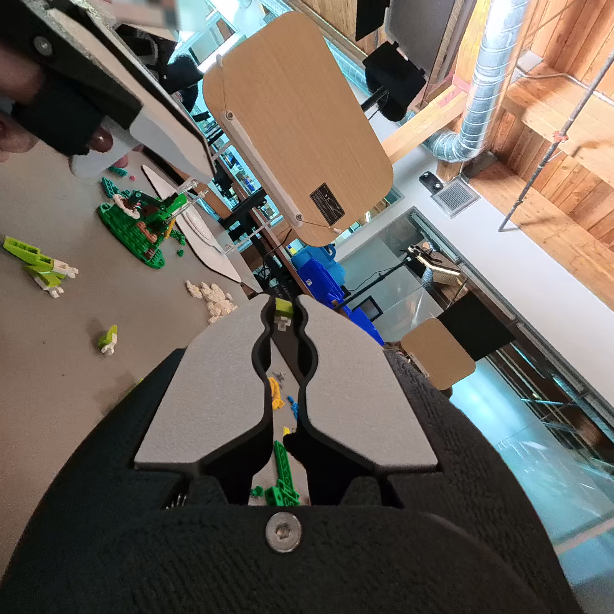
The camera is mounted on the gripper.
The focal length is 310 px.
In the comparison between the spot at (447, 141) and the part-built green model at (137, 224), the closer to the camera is the part-built green model at (137, 224).
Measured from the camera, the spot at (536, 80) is 2.81 metres away.
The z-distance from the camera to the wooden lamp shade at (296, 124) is 0.54 metres.
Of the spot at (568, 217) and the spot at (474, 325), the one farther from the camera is the spot at (568, 217).
